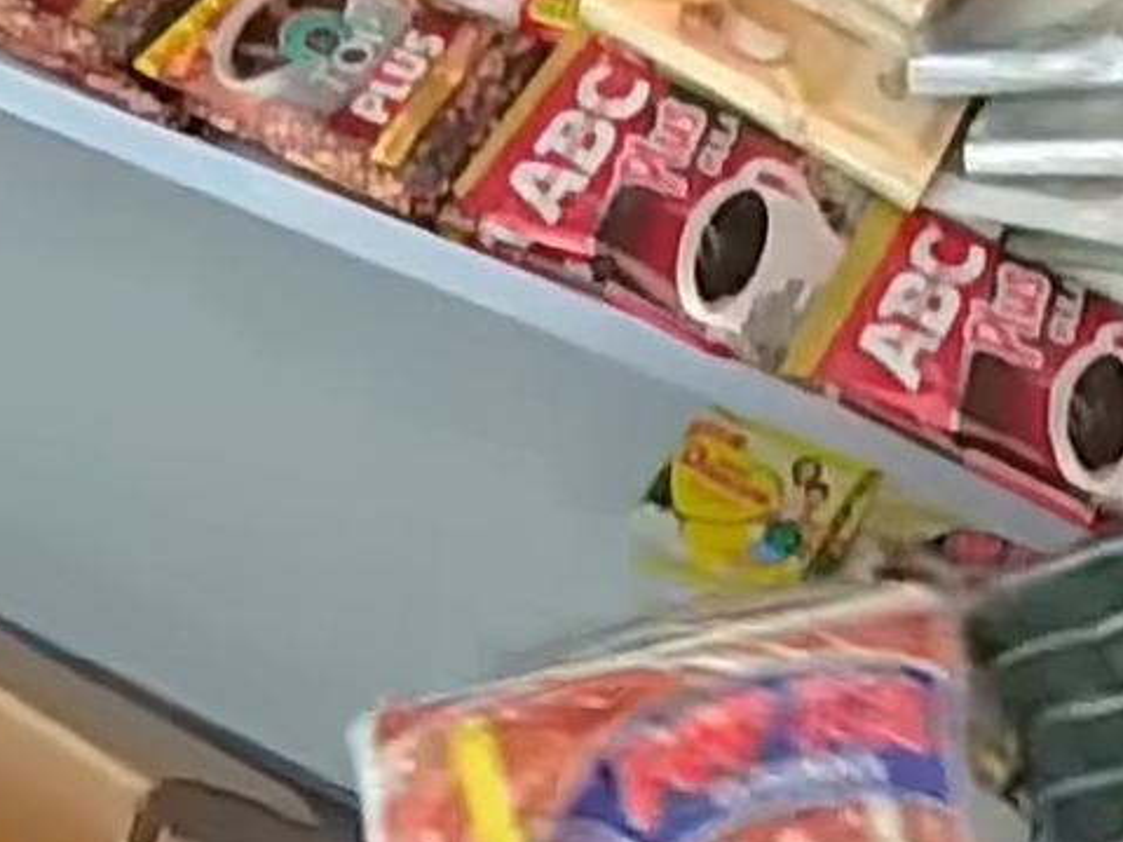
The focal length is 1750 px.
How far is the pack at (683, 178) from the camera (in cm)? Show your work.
Edges: (506, 113), (819, 294)
Real span ≈ 10.1 cm
Span in the image = sqrt((819 - 506)^2 + (294 - 113)^2) = 362 px
Depth = focal length * real span / span in the image = 1750 * 10.1 / 362 = 48.8 cm
